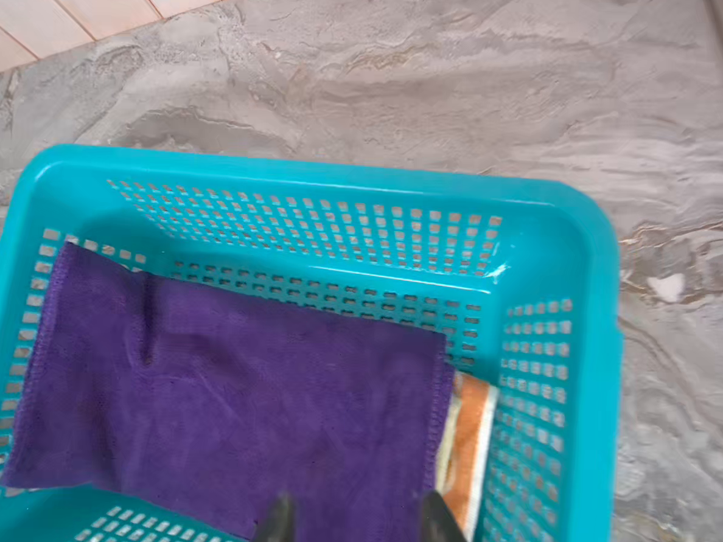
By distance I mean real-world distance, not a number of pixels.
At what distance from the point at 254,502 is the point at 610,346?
0.210 meters

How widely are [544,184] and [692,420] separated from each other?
189 millimetres

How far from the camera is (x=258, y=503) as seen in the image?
0.241m

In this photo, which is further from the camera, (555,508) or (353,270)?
(353,270)

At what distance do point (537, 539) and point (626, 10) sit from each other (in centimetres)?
34.9

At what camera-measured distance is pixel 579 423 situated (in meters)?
0.177

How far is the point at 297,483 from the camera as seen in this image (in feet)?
0.783

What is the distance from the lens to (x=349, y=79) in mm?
349

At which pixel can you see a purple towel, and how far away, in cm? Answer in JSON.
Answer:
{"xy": [230, 406], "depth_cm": 25.3}

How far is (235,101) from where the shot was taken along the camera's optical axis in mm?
367

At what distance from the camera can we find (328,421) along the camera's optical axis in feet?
0.795

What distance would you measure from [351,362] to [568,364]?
11.9 cm

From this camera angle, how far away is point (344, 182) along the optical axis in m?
0.216

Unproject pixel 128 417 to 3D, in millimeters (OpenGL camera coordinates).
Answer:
(-151, -89, -262)

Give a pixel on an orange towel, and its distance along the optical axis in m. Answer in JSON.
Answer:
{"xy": [470, 430], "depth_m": 0.243}

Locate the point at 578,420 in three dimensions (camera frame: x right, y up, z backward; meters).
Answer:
(0.094, -0.061, -0.177)

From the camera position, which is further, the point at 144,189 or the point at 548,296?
the point at 144,189

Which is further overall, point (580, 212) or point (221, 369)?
point (221, 369)

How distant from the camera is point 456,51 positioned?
0.335 meters

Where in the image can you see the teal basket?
[306, 169]
